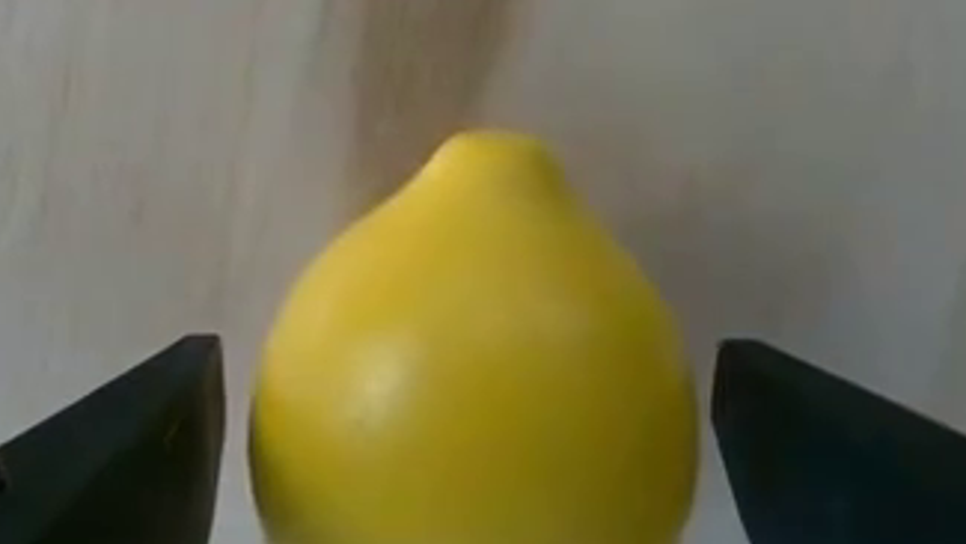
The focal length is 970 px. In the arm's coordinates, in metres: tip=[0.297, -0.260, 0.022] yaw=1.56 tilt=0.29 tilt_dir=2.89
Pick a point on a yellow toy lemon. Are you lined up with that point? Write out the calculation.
Yellow toy lemon: at (477, 405)
Going straight down, the gripper lands at: (470, 394)
Error right in the image ≈ -0.004 m
Error up in the image ≈ 0.007 m
Image right, in the arm's axes = (cos(yaw), sin(yaw)) = (cos(1.56), sin(1.56)) = (0.011, 1.000)
Image up, in the arm's axes = (-sin(yaw), cos(yaw)) = (-1.000, 0.011)
Move = error right × image right + error up × image up = -0.004 × (0.011, 1.000) + 0.007 × (-1.000, 0.011) = (-0.007, -0.004) m
New position = tip + move = (0.297, -0.260) + (-0.007, -0.004) = (0.290, -0.264) m
Distance to move = √((-0.007)² + (-0.004)²) = 0.008 m
Lined up (within 0.02 m)? 0.008 < 0.02, so yes
